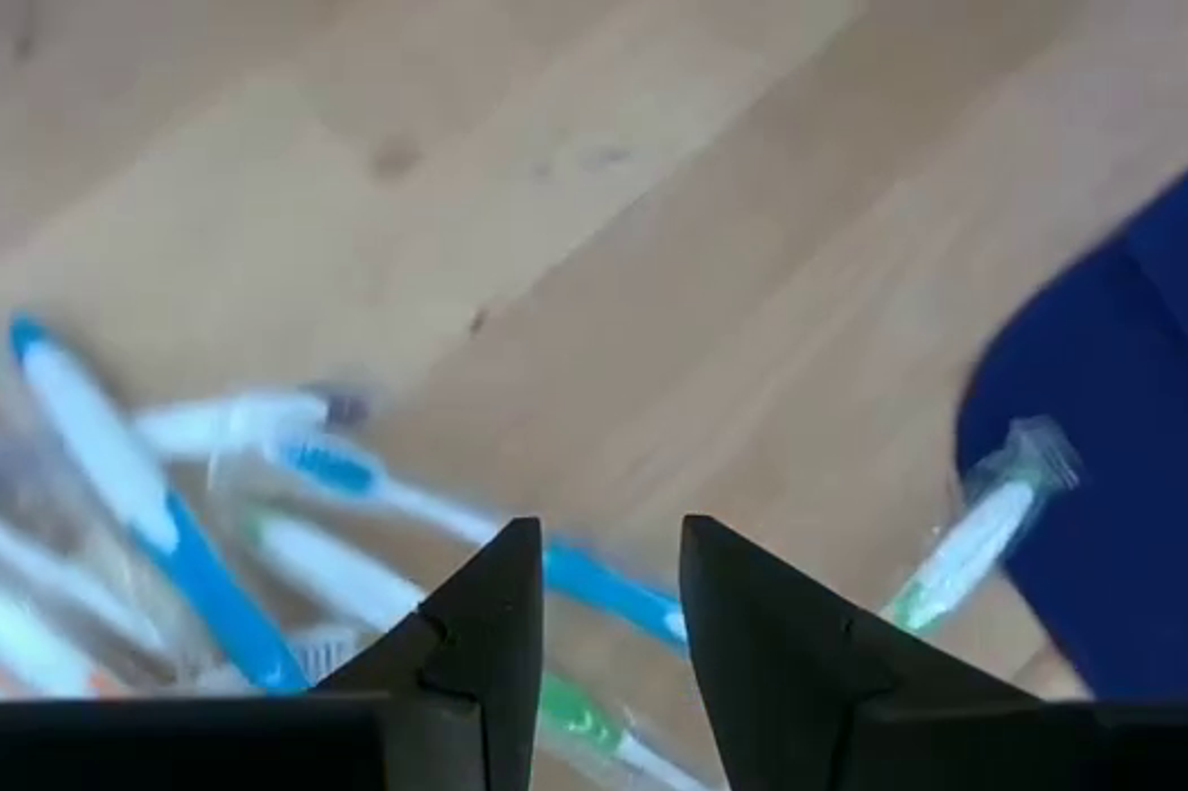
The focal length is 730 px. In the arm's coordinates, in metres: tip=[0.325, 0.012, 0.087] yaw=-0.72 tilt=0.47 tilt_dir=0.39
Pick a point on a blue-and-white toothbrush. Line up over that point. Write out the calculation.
Blue-and-white toothbrush: pixel (109, 453)
Spot straight below the gripper: (503, 508)
Error right in the image ~ -0.097 m
Error up in the image ~ 0.015 m
Image right, in the arm's axes = (cos(yaw), sin(yaw)) = (cos(-0.72), sin(-0.72)) = (0.752, -0.659)
Image up, in the arm's axes = (-sin(yaw), cos(yaw)) = (0.659, 0.752)
Move = error right * image right + error up * image up = -0.097 * (0.752, -0.659) + 0.015 * (0.659, 0.752) = (-0.063, 0.075) m
Target = tip + move = (0.325, 0.012) + (-0.063, 0.075) = (0.262, 0.087) m
Length of the move = sqrt((-0.063)**2 + 0.075**2) = 0.098 m
Lined up before moving (within 0.02 m)? 0.098 >= 0.02, so no
